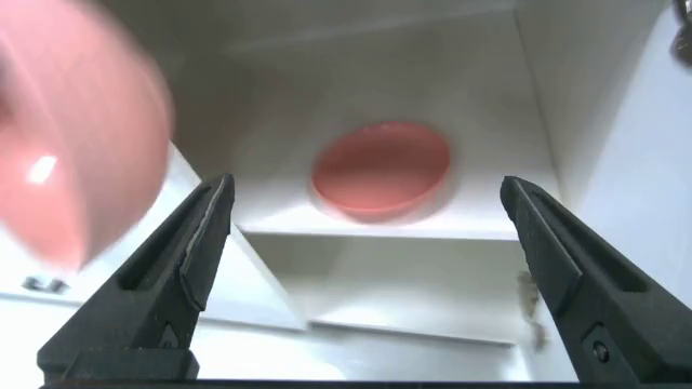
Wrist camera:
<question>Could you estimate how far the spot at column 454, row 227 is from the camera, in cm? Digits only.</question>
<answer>37.0</answer>
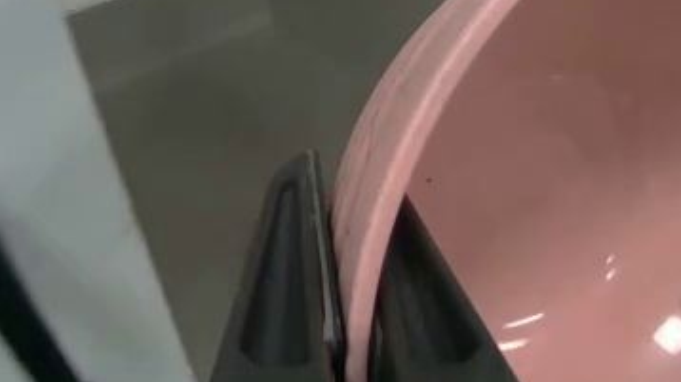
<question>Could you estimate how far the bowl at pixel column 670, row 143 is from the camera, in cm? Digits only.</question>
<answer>15.6</answer>
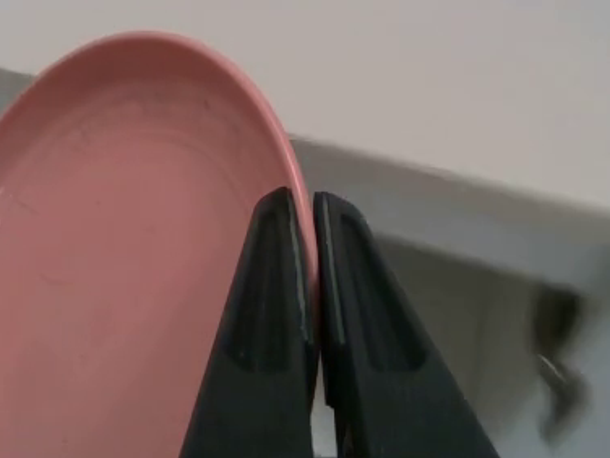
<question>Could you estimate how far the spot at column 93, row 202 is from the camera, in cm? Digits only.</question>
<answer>18.5</answer>
